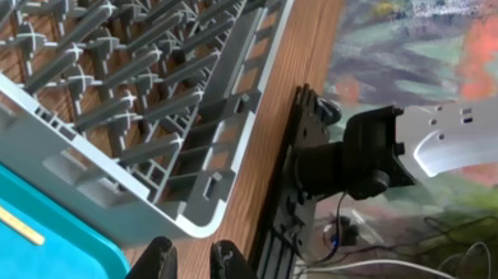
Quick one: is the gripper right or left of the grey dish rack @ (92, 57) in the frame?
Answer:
right
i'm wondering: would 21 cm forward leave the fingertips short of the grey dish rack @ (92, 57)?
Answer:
yes
